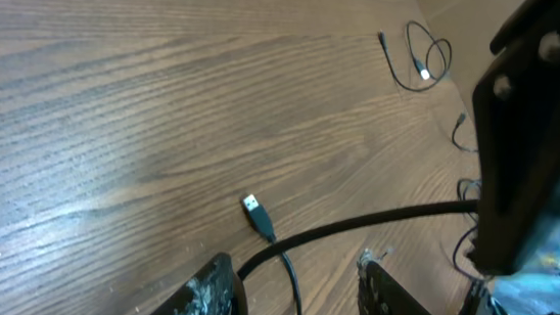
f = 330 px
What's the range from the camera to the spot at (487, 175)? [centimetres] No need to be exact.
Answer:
Its depth is about 10 cm.
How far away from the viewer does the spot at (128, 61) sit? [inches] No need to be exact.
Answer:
The camera is 11 in from the spot at (128, 61).
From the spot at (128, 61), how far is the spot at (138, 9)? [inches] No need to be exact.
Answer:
Straight line: 2 in.
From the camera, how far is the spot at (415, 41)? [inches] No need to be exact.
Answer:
Somewhere near 30 in.
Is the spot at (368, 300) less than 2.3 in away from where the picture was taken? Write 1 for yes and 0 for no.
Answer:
0
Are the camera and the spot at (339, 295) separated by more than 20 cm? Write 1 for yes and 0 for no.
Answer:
1
